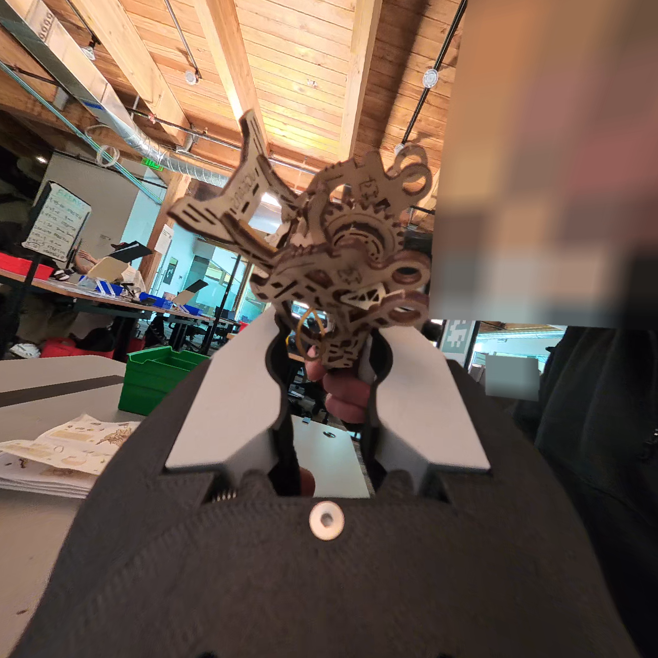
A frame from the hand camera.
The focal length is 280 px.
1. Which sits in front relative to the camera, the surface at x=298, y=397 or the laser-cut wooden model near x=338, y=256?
the laser-cut wooden model near x=338, y=256
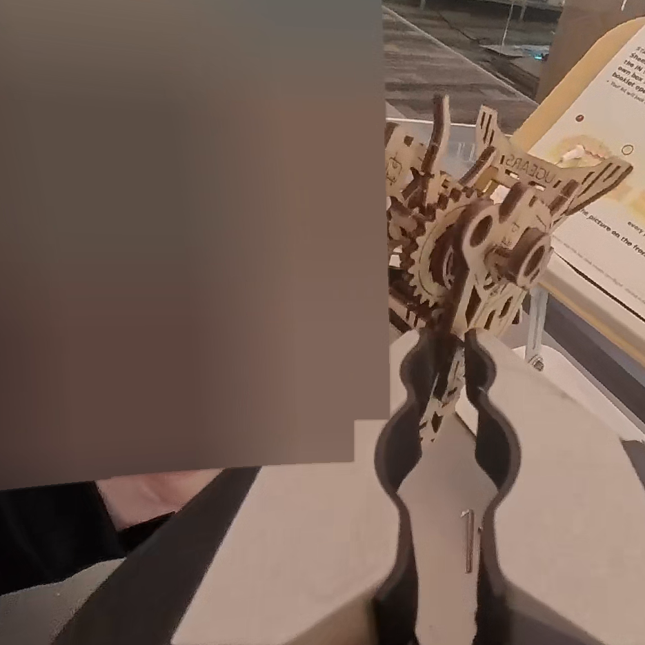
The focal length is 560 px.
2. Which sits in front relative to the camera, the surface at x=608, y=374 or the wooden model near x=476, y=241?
the wooden model near x=476, y=241
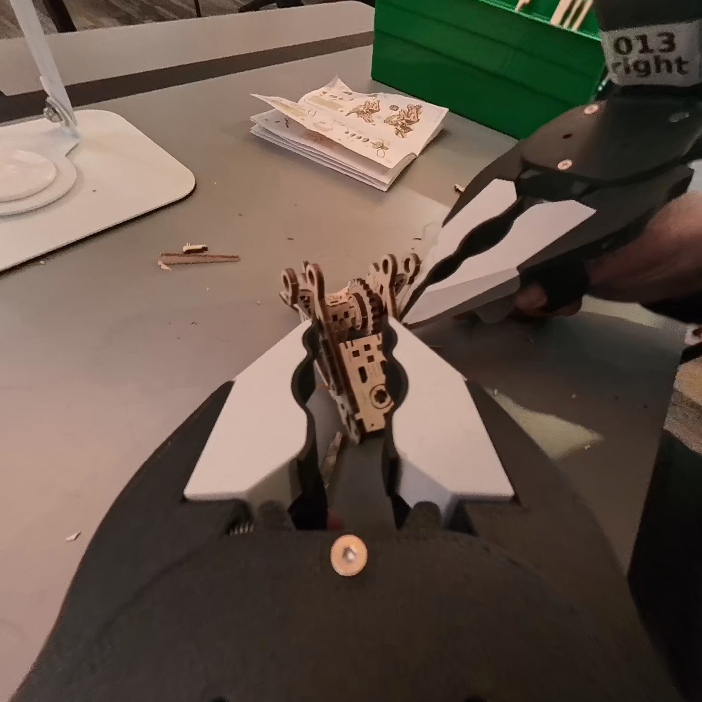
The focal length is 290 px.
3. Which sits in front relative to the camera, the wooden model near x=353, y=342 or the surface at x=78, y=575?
the surface at x=78, y=575
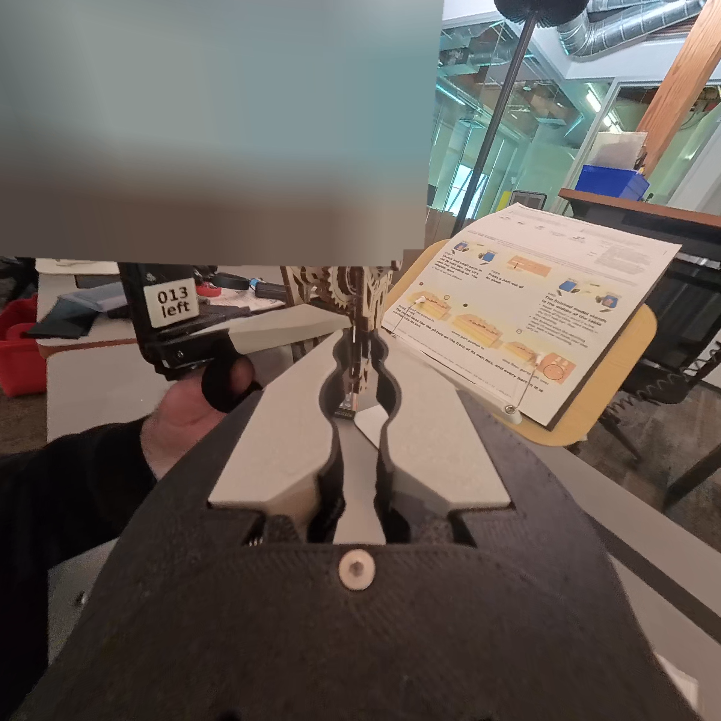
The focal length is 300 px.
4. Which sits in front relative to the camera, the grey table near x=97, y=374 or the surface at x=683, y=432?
the grey table near x=97, y=374
